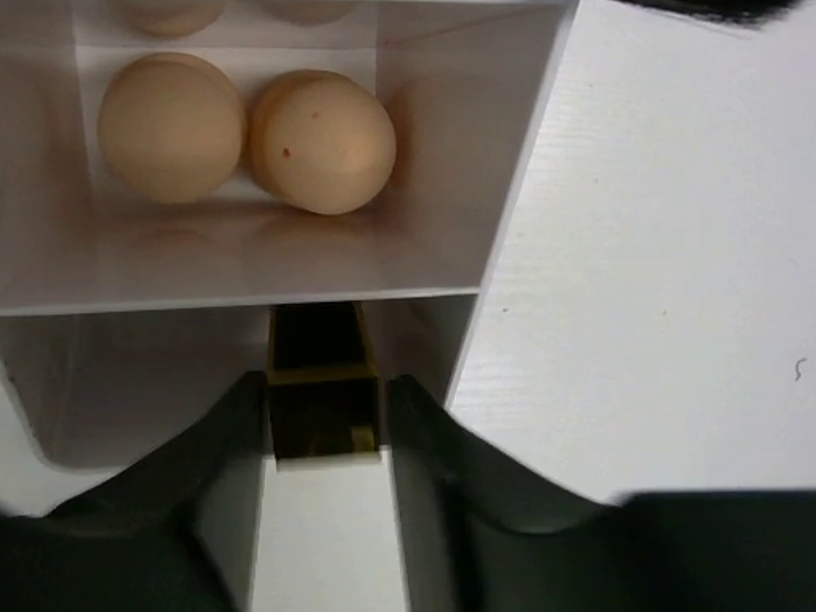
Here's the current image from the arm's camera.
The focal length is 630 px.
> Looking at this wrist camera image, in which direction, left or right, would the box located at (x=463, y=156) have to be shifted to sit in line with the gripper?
left
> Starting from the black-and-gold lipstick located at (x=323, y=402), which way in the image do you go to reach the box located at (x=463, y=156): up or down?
up
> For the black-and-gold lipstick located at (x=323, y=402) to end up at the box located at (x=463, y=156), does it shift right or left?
right
